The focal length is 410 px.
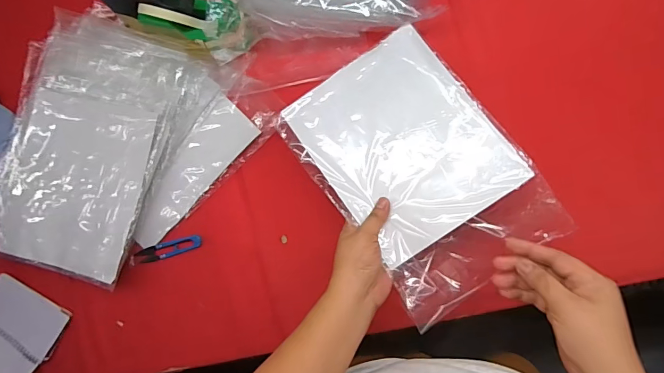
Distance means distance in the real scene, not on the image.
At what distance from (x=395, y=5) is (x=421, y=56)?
75 millimetres

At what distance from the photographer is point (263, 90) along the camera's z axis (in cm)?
61.7

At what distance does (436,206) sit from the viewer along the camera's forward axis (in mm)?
497

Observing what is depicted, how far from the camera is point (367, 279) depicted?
0.45 meters

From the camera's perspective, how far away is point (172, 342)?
590mm

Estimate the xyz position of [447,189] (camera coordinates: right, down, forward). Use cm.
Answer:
(14.0, 0.4, 49.5)

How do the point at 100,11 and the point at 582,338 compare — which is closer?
the point at 582,338

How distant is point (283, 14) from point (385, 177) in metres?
0.27

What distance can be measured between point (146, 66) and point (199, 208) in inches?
8.91

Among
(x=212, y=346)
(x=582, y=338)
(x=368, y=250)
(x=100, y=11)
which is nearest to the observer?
(x=582, y=338)

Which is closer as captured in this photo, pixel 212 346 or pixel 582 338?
pixel 582 338

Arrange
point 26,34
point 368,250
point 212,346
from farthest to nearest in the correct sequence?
point 26,34
point 212,346
point 368,250

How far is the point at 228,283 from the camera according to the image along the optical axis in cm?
59.2

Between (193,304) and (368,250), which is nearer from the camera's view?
(368,250)

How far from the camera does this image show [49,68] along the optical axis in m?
0.63

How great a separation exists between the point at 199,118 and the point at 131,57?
136 mm

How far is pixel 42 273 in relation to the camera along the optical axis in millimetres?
614

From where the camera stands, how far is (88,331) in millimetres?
607

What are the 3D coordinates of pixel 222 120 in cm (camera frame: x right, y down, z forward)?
(-16.9, -10.1, 62.0)

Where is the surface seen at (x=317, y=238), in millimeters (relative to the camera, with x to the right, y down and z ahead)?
(-21, 76, 595)

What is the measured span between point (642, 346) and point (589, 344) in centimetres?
96.1

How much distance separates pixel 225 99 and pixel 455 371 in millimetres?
477

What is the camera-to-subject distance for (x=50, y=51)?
63.0cm
